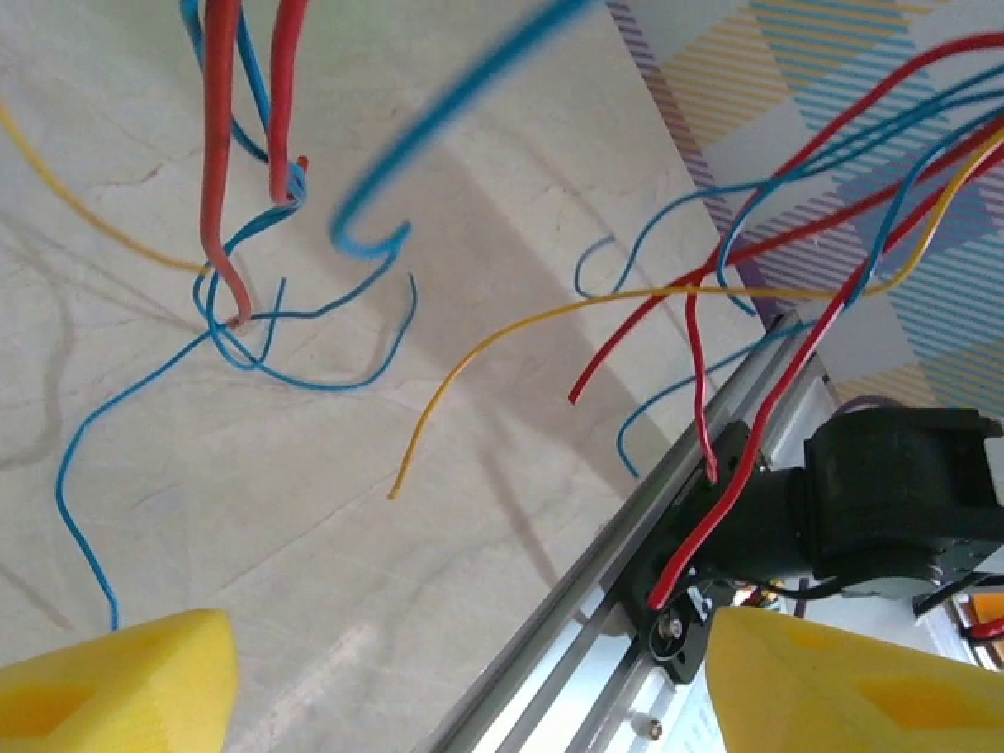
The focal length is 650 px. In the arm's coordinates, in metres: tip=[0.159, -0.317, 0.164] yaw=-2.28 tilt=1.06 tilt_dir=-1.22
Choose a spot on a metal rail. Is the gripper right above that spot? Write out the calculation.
Metal rail: pixel (608, 661)
Where the gripper would land: (149, 663)
Offset right in the image ≈ 0.218 m
Offset up in the image ≈ 0.004 m
Image right, in the arm's axes = (cos(yaw), sin(yaw)) = (cos(-2.28), sin(-2.28)) = (-0.651, -0.759)
Image up, in the arm's axes = (-sin(yaw), cos(yaw)) = (0.759, -0.651)
Move = offset right * image right + offset up * image up = 0.218 * (-0.651, -0.759) + 0.004 * (0.759, -0.651) = (-0.139, -0.168) m
Target = tip + move = (0.159, -0.317) + (-0.139, -0.168) = (0.020, -0.485) m
Distance to move = sqrt((-0.139)^2 + (-0.168)^2) = 0.218 m
Lined up (within 0.02 m)? 0.218 >= 0.02, so no
